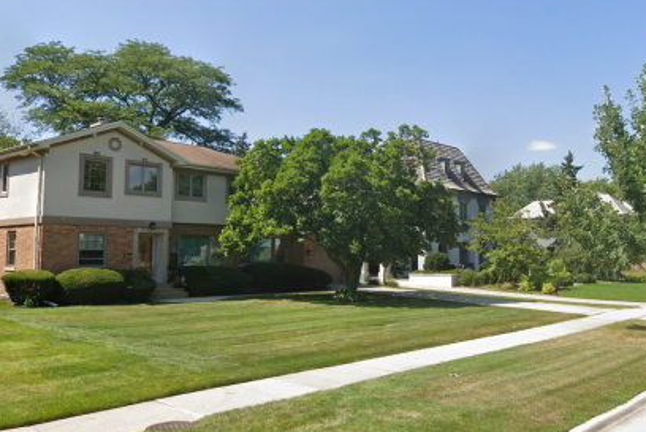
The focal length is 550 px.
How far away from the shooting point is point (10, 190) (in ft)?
67.3

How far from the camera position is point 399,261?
23.2 metres

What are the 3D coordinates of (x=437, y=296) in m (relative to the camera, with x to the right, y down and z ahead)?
(5.16, 3.78, 26.41)

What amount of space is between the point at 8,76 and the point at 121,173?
84.0 feet

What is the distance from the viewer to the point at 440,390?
8563 mm

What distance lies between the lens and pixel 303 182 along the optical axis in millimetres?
20878

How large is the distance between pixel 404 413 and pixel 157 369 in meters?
4.21

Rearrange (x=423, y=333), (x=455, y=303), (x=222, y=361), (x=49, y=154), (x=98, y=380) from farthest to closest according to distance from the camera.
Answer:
(x=455, y=303) > (x=49, y=154) > (x=423, y=333) > (x=222, y=361) > (x=98, y=380)

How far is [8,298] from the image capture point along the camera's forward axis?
19.0m

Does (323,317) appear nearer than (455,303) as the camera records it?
Yes

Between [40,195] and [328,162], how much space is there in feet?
35.8

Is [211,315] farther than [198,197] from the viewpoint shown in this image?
No

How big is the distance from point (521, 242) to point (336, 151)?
16125 mm

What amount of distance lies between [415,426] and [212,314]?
437 inches

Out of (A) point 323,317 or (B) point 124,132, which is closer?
(A) point 323,317

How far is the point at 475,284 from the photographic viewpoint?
34.5m

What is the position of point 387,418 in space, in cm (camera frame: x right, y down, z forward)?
(77, 251, 687)

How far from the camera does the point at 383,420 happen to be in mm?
6791

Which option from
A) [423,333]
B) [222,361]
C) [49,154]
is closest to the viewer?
[222,361]

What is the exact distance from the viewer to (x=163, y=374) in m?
8.60

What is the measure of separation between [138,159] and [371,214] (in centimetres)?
958

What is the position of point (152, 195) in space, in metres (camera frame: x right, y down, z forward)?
(-7.05, -0.85, 22.19)

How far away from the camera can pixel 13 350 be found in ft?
31.7
